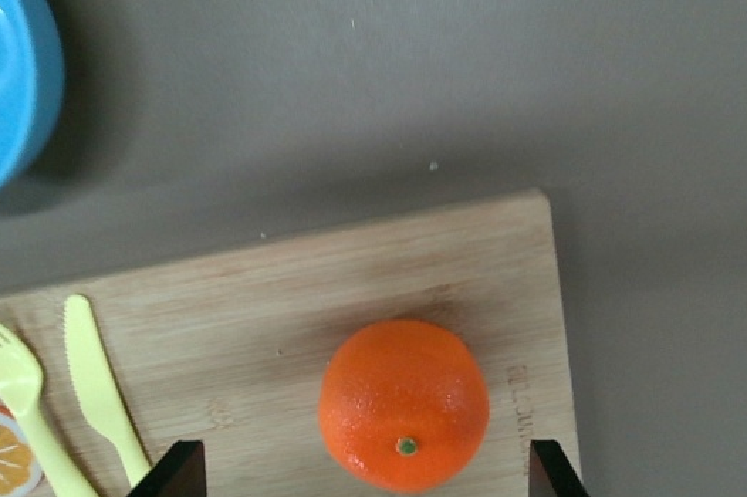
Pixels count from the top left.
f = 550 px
grip width for the orange at 402,405 (centimetres):
7.3
the yellow fork at 9,382 ↔ the orange at 402,405 distance (centimetres):
19.8
distance camera to the yellow fork at 9,382 (centimetres):
26.7
viewer distance to the orange at 402,405 (centimetres):
22.0
